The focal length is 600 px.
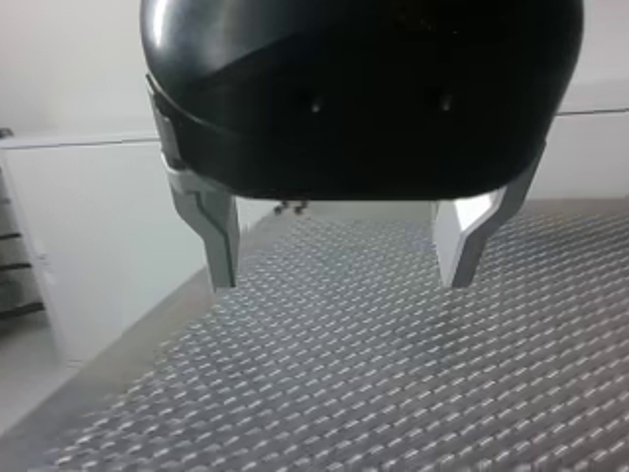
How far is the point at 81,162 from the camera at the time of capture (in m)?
1.535

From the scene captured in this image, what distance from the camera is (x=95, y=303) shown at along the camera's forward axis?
1697mm

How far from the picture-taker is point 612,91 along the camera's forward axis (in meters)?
1.200

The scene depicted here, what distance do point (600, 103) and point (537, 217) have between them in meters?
0.562

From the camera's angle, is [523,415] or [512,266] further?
[512,266]

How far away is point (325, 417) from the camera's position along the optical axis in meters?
0.386

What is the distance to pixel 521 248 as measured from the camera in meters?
0.624

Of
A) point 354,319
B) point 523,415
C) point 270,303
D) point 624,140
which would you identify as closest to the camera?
point 523,415

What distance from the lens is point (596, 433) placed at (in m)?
0.348

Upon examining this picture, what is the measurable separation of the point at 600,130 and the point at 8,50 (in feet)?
5.407

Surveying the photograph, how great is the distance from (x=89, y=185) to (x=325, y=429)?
134.5 cm

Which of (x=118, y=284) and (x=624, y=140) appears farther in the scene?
(x=118, y=284)

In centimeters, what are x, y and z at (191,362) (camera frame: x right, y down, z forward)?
(-9.8, 10.1, 47.0)

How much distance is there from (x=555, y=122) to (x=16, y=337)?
1873 millimetres

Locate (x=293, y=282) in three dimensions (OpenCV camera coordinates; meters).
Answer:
(-0.021, 0.047, 0.601)

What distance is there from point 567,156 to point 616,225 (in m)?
0.544

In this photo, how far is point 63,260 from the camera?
1675 mm

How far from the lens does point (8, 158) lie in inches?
63.39

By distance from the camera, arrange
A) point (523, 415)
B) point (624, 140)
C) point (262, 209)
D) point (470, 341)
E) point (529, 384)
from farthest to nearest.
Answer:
point (262, 209) → point (624, 140) → point (470, 341) → point (529, 384) → point (523, 415)

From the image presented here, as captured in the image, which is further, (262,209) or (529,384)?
(262,209)

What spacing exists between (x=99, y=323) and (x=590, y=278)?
1483 millimetres

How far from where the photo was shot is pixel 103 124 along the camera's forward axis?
1.670 m

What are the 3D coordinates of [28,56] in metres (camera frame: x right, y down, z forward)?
(-0.862, -0.542, 1.796)
